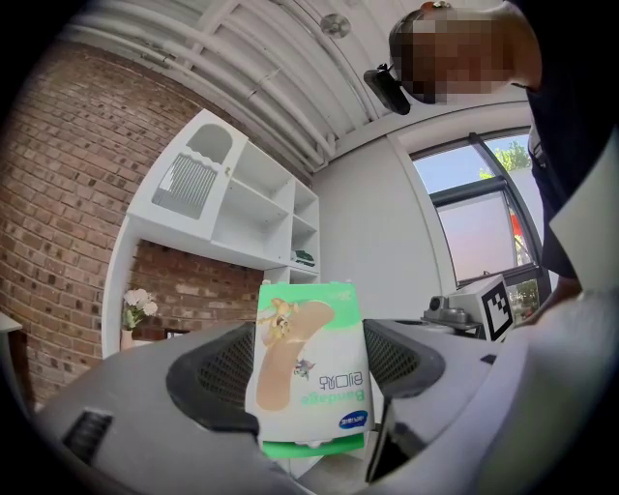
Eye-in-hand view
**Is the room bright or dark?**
Bright, with daylight

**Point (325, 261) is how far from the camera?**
~131.9 cm.

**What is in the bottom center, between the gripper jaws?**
It is a green and white box of bandages.

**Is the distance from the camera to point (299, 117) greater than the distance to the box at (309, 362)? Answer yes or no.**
Yes.

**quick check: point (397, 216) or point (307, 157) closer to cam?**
Point (397, 216).

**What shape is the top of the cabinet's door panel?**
The top of the door panel is a rounded arch.

